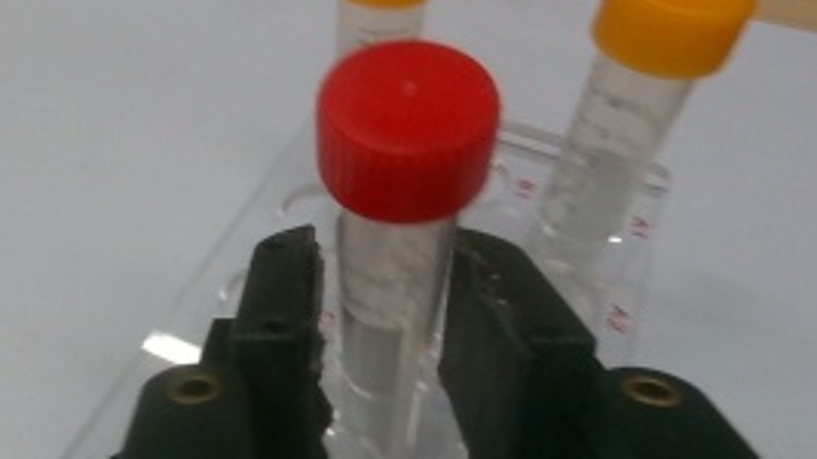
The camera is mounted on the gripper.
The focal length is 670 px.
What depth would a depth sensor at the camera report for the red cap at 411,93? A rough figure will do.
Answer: About 6 centimetres.
